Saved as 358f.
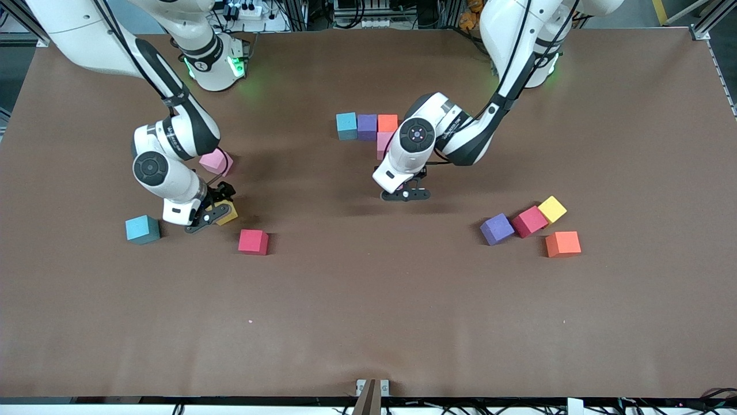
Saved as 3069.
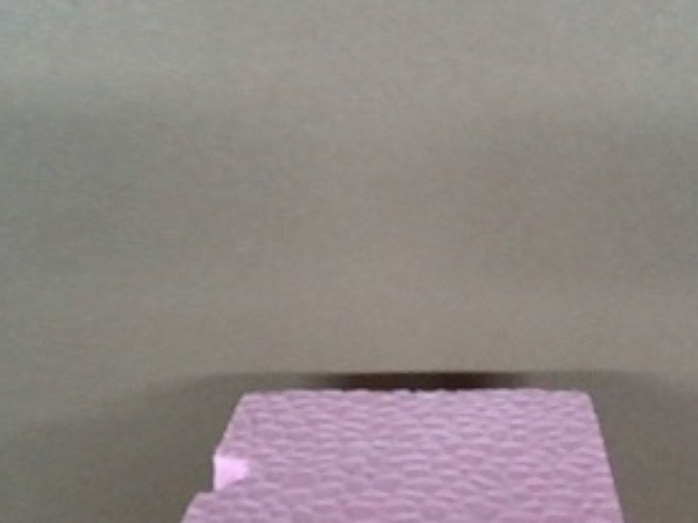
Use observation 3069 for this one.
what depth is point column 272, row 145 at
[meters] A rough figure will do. 0.18
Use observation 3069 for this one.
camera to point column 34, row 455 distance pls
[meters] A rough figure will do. 0.20
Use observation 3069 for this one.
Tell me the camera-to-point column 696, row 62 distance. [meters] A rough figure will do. 0.17
